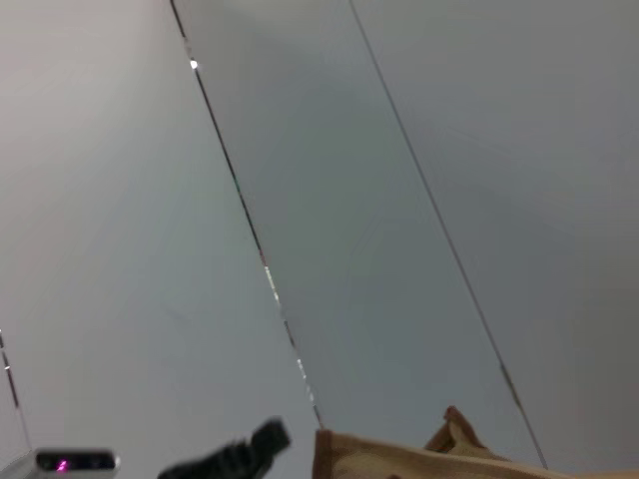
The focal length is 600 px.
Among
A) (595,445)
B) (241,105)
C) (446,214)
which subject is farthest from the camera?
(241,105)

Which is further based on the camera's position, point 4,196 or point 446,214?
point 4,196

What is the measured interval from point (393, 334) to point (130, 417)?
371 mm

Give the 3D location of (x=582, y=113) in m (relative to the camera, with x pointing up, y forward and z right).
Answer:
(0.110, 0.527, 0.221)

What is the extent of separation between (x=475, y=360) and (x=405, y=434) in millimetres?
168

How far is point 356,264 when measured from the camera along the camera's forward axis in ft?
2.60

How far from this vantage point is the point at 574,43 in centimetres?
52.3

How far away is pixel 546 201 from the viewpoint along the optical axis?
22.26 inches

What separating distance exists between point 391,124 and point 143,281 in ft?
1.41

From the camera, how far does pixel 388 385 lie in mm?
778

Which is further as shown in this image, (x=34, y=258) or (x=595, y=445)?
(x=34, y=258)

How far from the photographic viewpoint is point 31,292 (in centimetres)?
80.5

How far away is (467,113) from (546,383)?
0.28m

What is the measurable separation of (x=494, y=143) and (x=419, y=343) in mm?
257

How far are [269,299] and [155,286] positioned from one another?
17.6 cm

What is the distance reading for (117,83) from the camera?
37.66 inches

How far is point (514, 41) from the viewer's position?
56.8 cm

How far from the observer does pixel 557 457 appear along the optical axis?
59.7 centimetres

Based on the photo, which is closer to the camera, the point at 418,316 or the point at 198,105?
the point at 418,316

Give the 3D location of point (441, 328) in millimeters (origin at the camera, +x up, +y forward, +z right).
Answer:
(-101, 692, 132)

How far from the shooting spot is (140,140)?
946 millimetres

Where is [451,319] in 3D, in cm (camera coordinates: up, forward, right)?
(-8.9, 67.9, 14.1)

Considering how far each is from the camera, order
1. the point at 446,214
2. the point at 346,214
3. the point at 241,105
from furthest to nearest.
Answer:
the point at 241,105 → the point at 346,214 → the point at 446,214
